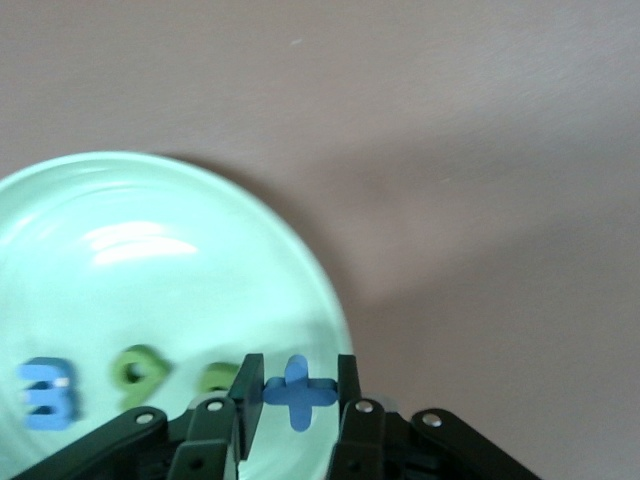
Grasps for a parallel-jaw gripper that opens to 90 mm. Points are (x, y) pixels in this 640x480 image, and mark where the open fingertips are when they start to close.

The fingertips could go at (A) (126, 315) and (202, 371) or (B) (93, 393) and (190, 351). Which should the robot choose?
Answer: B

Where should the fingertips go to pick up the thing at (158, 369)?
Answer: [[101, 345], [173, 403]]

